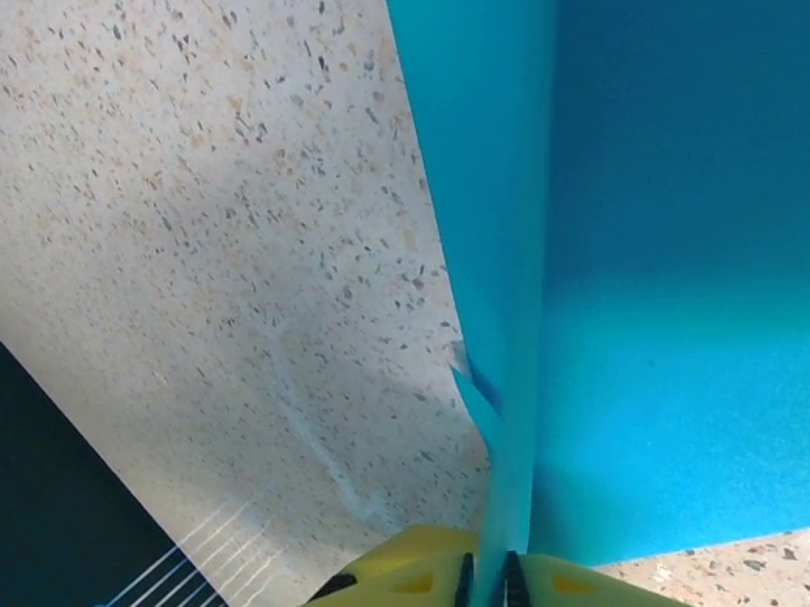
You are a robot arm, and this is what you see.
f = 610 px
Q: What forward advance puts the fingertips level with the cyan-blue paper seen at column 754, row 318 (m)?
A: Moving straight along its axis, the tool tip reaches the level of the cyan-blue paper seen at column 754, row 318 after 0.020m.
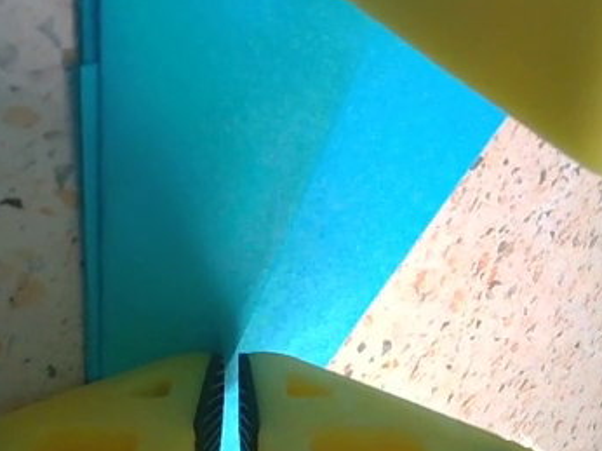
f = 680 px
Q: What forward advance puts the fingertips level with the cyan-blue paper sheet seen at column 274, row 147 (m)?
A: Moving straight along its axis, the tool tip reaches the level of the cyan-blue paper sheet seen at column 274, row 147 after 0.006m.
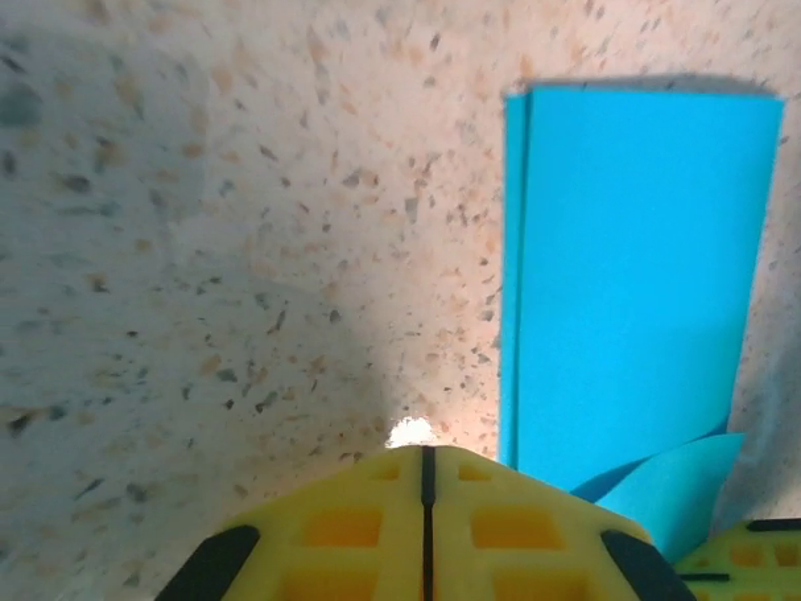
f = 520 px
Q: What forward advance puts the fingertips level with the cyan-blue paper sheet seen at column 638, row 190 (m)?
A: Moving straight along its axis, the tool tip reaches the level of the cyan-blue paper sheet seen at column 638, row 190 after 0.049m.
